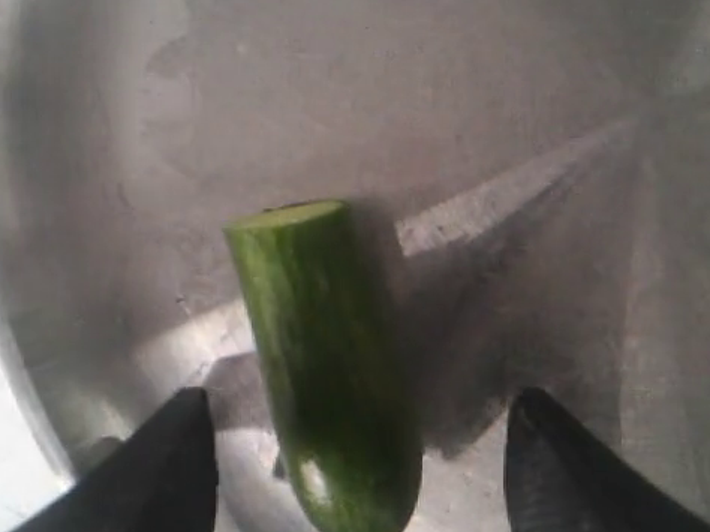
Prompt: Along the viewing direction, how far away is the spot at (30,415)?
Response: 155 mm

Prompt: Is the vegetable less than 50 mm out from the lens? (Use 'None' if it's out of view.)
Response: no

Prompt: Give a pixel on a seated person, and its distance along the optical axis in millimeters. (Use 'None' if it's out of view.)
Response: None

